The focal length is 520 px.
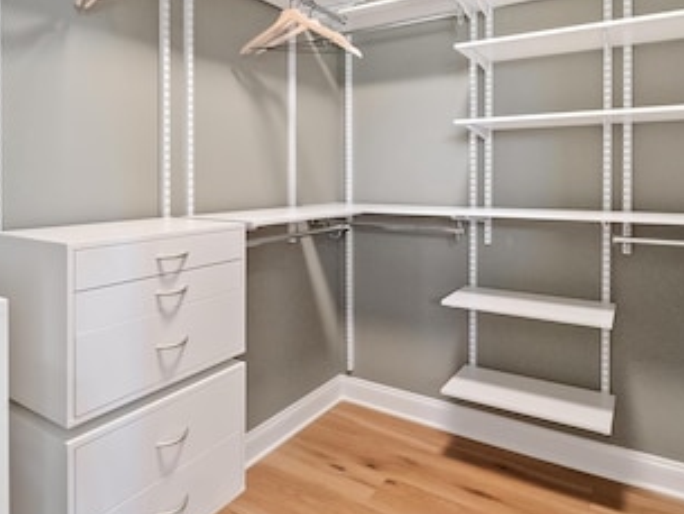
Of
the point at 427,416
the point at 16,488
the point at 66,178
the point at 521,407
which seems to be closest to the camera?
the point at 16,488

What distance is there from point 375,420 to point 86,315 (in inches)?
75.9

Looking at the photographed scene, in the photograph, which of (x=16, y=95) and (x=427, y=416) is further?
(x=427, y=416)

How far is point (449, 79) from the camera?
2515 mm

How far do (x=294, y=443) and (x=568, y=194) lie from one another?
1.64 meters

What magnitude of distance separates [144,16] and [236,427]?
140 cm

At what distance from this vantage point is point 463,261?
8.57 ft

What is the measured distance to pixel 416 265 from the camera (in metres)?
2.72

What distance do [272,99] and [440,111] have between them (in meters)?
0.84

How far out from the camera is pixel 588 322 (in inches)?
81.5

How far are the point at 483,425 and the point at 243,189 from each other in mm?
1546

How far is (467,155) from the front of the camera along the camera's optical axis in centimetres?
253

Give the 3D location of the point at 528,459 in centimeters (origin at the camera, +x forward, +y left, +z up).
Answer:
(252, -76, -84)

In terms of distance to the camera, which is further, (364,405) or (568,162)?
(364,405)

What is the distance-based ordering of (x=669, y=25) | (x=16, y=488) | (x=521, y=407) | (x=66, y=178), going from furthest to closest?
(x=521, y=407) > (x=669, y=25) > (x=66, y=178) > (x=16, y=488)

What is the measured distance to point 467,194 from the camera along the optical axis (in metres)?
2.56

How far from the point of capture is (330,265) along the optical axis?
280 centimetres

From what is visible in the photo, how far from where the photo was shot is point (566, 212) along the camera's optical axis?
218cm

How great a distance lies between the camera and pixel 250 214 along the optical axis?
2.04m

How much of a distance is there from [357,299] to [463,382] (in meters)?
0.73

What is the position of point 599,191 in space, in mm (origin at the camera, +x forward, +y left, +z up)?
(2305, -1030, 294)

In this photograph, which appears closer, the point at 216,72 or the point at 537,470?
the point at 216,72

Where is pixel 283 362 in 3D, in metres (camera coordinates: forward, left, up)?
(2.49, 0.31, -0.48)
